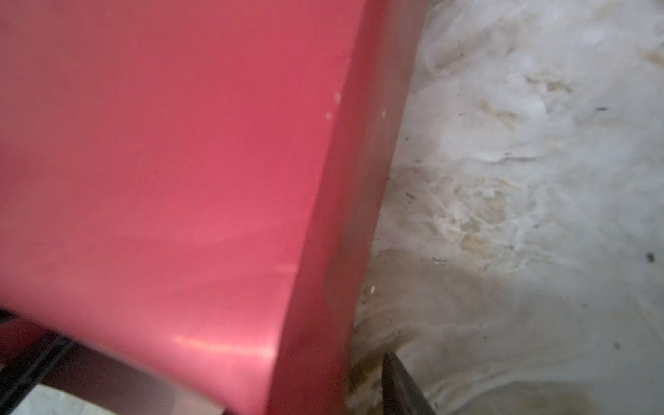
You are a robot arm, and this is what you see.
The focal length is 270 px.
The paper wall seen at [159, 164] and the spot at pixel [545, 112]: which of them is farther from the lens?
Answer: the spot at pixel [545, 112]
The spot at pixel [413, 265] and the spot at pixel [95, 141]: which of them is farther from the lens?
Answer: the spot at pixel [413, 265]
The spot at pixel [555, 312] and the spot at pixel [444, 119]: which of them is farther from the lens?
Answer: the spot at pixel [444, 119]
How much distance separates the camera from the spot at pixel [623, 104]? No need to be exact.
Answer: 98 millimetres
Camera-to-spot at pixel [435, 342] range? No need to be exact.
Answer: 98 millimetres
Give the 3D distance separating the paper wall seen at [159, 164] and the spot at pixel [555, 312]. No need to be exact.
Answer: 127 millimetres
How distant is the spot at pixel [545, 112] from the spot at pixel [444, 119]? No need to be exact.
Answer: 36 millimetres
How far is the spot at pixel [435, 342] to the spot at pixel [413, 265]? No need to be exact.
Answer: 27 millimetres
